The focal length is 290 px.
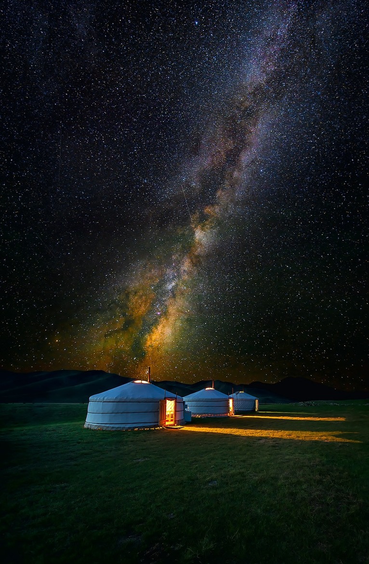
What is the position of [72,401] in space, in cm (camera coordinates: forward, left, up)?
(5894, 2304, -2462)

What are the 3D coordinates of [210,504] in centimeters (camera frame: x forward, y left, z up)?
(459, -42, -356)

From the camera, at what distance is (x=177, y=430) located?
14.3 metres

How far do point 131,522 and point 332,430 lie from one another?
42.9 ft

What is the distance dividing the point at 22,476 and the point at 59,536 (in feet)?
11.7

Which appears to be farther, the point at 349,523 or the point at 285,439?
the point at 285,439

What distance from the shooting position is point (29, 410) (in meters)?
30.8

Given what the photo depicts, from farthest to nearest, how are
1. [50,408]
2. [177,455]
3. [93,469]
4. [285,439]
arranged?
[50,408] > [285,439] > [177,455] > [93,469]

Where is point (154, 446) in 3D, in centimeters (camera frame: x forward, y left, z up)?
(1000, 105, -572)

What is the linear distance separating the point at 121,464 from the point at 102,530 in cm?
385

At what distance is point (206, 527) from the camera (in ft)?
12.6

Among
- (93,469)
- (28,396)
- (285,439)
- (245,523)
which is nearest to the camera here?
(245,523)

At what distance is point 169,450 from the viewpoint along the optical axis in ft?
29.7

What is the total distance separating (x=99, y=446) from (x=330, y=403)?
157 feet

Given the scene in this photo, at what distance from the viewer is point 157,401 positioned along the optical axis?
51.3ft

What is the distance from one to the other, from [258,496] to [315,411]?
95.7 feet

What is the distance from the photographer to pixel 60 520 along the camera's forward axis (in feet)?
13.7

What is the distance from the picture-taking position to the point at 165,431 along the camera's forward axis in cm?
1392

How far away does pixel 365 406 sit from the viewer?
123ft

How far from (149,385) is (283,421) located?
9.37m

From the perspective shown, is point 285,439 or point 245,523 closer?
point 245,523

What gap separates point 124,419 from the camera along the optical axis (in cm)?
1476
